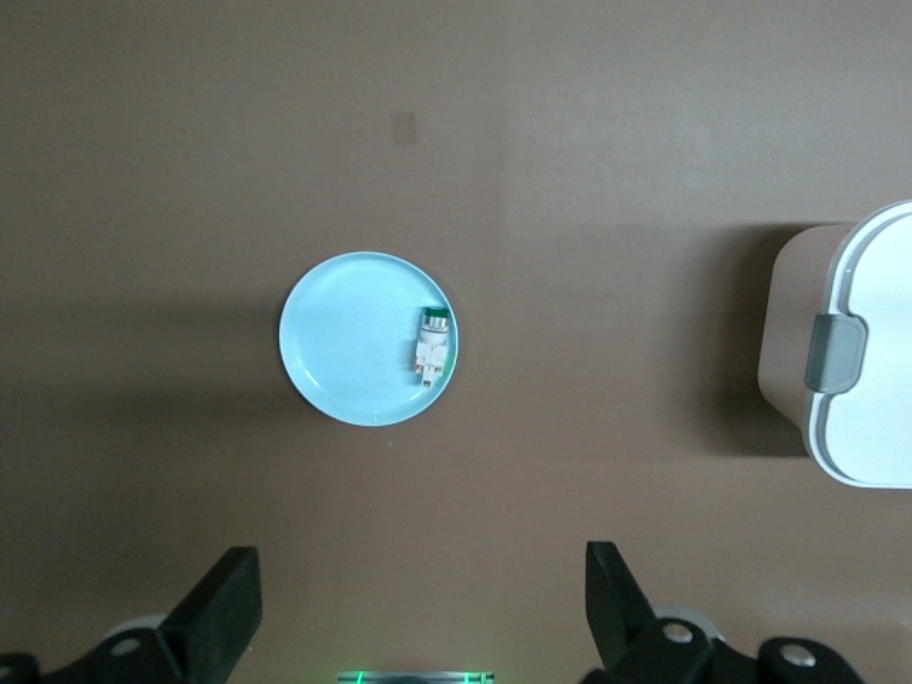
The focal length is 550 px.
Sideways, where's the blue plate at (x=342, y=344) compared to the fingertips?
A: right by 116 mm
B: left by 116 mm
B

Please estimate how far the box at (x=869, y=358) lies ahead of the gripper tips along its pointing axis.
A: 140 mm
B: 279 mm
B

How far do I shift left or right to line up with the box?
A: left by 338 mm
B: right by 338 mm
B

To aim the TCP right at the box, is that up or down in the image?
A: down
B: up
B

By how much should the gripper move forward to bring its tips level with the blue plate?
A: 99 mm
B: 161 mm
C: 426 mm
D: 262 mm
C

